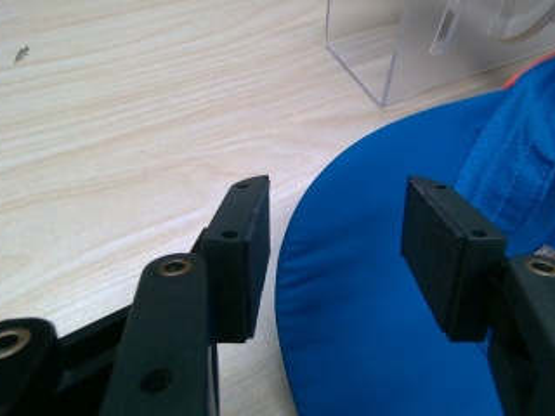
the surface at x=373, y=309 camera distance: 13.3 centimeters.
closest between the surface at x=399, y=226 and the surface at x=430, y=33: The surface at x=399, y=226.
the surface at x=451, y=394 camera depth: 12.4 centimeters.
